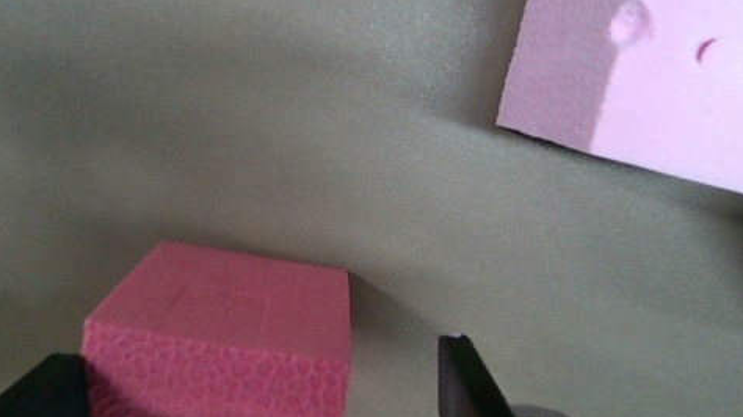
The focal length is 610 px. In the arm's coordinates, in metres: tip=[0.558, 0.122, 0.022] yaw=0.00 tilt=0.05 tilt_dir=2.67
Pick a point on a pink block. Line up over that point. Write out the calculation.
Pink block: pixel (215, 350)
Where the gripper would land: (261, 345)
Error right in the picture ≈ -0.006 m
Error up in the picture ≈ 0.015 m
Picture right, in the arm's axes = (cos(yaw), sin(yaw)) = (cos(0.00), sin(0.00)) = (1.000, 0.000)
Picture up, in the arm's axes = (-sin(yaw), cos(yaw)) = (0.000, 1.000)
Move = error right × picture right + error up × picture up = -0.006 × (1.000, 0.000) + 0.015 × (0.000, 1.000) = (-0.006, 0.015) m
New position = tip + move = (0.558, 0.122) + (-0.006, 0.015) = (0.552, 0.137) m
Distance to move = √((-0.006)² + 0.015²) = 0.016 m
Lined up to begin with (within 0.02 m)? 0.016 < 0.02, so yes
